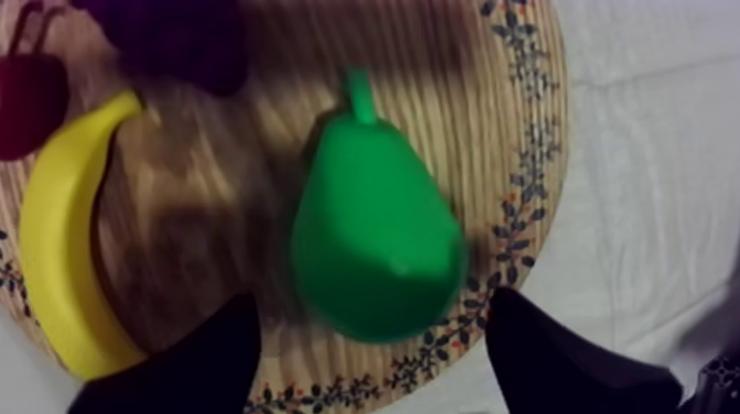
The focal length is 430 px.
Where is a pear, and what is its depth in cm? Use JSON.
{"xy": [379, 250], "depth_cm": 13.3}
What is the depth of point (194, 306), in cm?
19.5
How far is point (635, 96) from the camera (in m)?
0.196
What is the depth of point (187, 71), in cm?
13.7
